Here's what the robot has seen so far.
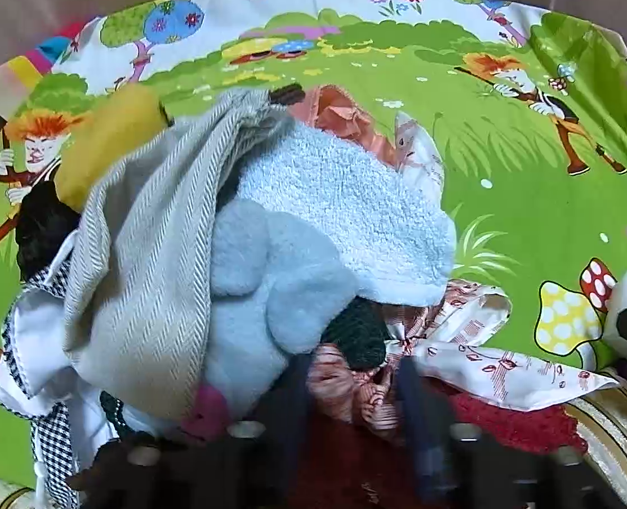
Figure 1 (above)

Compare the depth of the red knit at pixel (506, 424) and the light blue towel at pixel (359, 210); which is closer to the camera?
the red knit
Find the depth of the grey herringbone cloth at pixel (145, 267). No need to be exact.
4in
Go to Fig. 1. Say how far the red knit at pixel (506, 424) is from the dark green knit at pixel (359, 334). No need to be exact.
3in
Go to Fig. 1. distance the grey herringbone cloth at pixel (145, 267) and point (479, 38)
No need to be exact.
23in
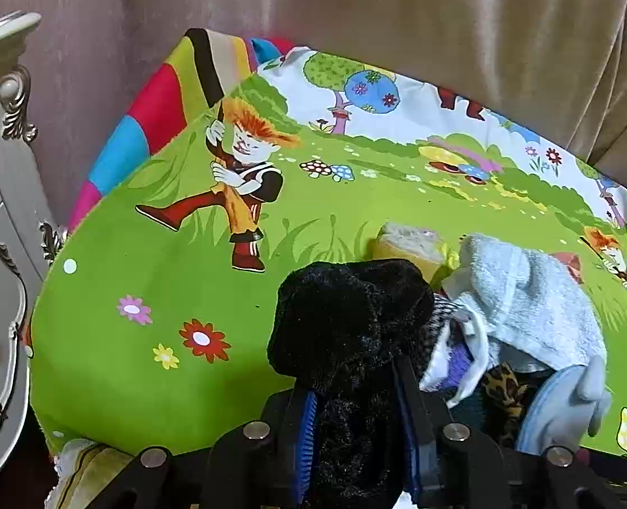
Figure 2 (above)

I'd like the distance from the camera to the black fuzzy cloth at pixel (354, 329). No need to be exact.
4in
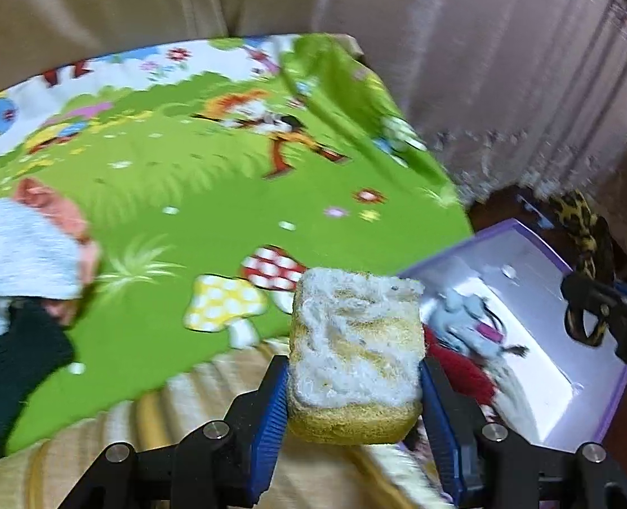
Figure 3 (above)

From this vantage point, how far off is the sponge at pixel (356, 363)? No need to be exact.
4in
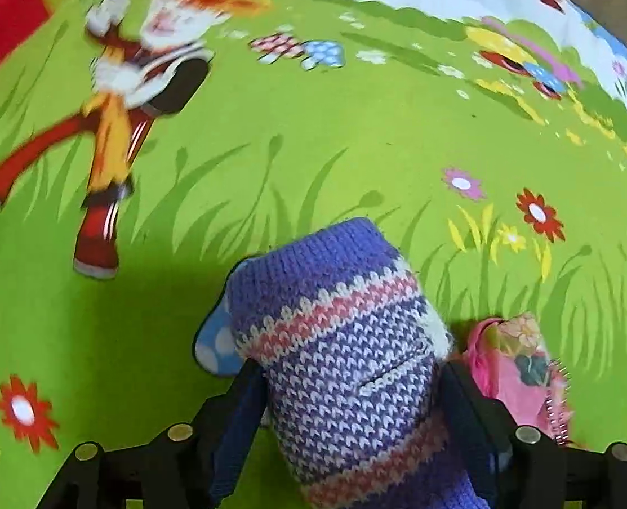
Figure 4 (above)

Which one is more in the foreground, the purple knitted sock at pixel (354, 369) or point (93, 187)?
the purple knitted sock at pixel (354, 369)
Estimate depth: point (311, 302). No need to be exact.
4in
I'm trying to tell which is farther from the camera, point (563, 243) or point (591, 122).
point (591, 122)
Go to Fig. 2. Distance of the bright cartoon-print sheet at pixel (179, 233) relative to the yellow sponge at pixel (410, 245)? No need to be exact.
7in
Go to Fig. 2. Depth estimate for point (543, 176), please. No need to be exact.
22in
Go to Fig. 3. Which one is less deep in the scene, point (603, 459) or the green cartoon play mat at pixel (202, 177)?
point (603, 459)
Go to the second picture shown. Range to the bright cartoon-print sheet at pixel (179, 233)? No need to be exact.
11in
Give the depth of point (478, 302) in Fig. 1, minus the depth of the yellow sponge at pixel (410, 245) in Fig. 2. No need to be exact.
-4in
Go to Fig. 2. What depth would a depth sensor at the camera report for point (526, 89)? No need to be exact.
20in
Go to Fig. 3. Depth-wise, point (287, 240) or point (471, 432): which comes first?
point (471, 432)
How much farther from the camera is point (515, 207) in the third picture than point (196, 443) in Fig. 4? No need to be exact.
60in
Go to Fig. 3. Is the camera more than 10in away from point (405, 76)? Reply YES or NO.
YES
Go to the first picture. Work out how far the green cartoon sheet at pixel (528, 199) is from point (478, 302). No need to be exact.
6in
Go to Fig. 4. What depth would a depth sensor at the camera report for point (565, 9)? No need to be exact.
11in
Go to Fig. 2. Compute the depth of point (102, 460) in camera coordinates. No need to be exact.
6in
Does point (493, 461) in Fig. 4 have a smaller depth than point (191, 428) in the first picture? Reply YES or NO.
YES
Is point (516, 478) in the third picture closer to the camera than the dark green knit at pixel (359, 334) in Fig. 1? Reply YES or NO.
YES
